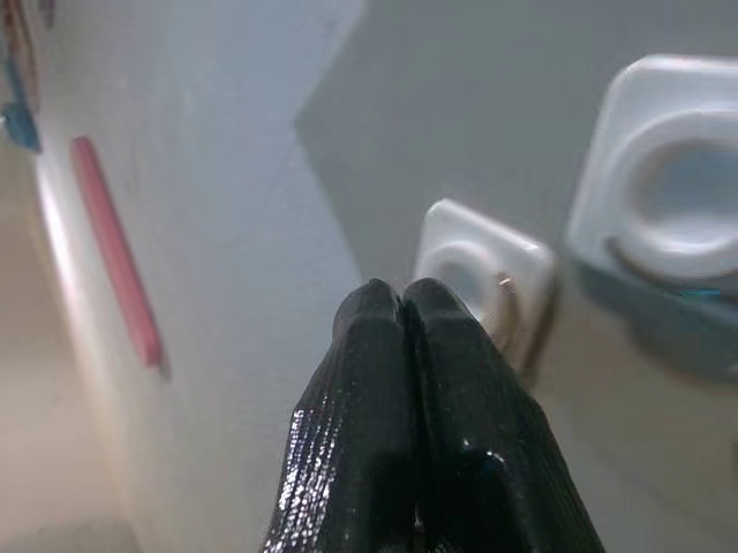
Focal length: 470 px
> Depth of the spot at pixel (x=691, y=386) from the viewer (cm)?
9.1 cm.
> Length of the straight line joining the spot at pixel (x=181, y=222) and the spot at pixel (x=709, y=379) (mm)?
316 mm.
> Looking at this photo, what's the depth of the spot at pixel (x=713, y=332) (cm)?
8.6 cm.
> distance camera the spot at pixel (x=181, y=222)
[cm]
33.0 cm.
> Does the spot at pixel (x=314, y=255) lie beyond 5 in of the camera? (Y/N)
Y.
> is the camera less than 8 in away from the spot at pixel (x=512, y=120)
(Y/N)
Y.
